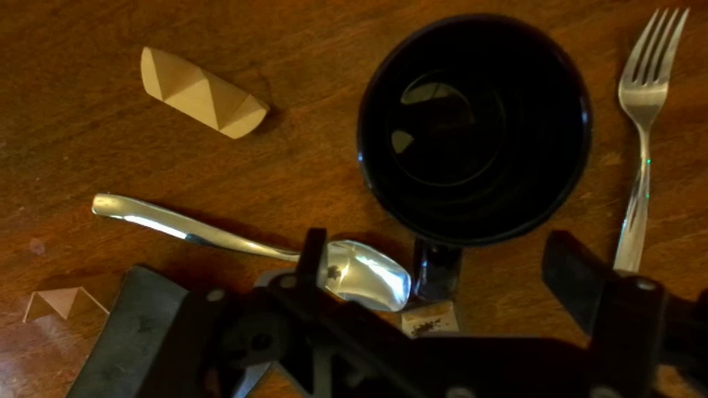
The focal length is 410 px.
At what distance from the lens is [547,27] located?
0.220m

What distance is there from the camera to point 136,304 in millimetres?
236

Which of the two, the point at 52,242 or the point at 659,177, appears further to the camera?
the point at 52,242

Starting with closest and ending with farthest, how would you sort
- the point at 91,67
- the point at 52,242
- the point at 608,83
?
the point at 608,83, the point at 91,67, the point at 52,242

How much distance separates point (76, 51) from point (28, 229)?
123mm

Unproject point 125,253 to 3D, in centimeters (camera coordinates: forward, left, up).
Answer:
(26.9, 15.3, -3.5)

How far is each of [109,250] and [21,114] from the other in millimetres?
100

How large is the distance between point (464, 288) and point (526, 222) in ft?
0.381

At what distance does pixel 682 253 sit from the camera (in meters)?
0.239

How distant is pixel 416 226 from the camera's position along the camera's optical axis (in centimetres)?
15.3

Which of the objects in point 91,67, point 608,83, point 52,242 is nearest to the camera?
point 608,83

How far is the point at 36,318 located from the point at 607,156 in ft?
1.220

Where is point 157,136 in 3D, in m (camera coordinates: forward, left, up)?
(0.250, 0.122, 0.040)

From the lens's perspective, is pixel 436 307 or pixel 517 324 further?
pixel 517 324

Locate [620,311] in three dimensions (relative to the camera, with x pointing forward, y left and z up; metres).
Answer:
(0.096, -0.062, -0.026)

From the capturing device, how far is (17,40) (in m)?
0.245

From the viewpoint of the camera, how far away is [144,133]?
0.822 feet

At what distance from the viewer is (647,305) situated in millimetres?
102

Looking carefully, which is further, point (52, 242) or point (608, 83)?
point (52, 242)

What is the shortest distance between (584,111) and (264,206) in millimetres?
181

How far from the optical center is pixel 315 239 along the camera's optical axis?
0.472 feet

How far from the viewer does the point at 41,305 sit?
0.265 metres

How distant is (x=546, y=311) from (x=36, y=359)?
0.353 meters
